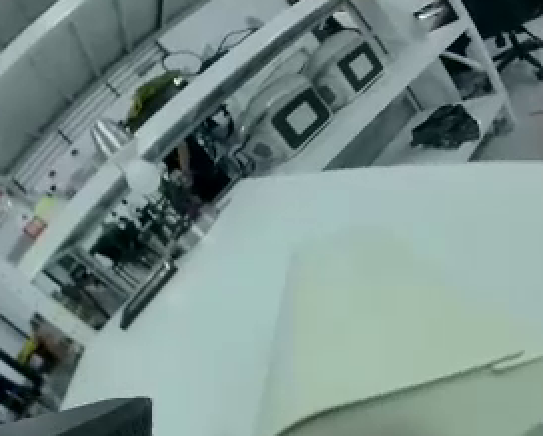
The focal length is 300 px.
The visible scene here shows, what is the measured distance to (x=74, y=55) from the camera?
2.874 feet

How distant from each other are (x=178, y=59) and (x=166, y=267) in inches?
190.62

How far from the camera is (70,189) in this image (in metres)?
1.057

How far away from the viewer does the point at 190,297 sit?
0.377 m

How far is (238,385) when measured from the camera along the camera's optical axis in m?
0.183

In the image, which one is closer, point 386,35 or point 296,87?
point 296,87

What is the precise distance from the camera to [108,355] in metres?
0.469

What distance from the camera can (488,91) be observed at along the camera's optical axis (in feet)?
5.755

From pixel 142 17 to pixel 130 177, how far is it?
0.999 meters

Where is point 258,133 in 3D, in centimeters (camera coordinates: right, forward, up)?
(-4.6, 105.1, 29.9)

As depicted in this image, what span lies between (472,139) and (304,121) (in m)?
0.829

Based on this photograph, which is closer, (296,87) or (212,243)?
(212,243)

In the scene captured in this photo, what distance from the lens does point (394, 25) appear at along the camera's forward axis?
4.918ft

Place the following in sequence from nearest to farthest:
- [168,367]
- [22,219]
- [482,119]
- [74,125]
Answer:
[168,367]
[22,219]
[482,119]
[74,125]

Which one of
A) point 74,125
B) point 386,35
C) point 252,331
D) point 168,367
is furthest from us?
point 74,125

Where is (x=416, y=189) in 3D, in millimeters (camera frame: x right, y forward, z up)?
(105, 207, 23)

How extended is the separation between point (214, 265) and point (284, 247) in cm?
14.7

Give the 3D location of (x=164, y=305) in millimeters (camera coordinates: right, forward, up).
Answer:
(-165, 435, -130)

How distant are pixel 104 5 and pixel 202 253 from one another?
0.866 meters

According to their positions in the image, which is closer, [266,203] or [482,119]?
[266,203]

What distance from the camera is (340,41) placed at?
1.108 meters

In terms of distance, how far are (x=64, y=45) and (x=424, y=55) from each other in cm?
125.7

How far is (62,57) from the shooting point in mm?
824
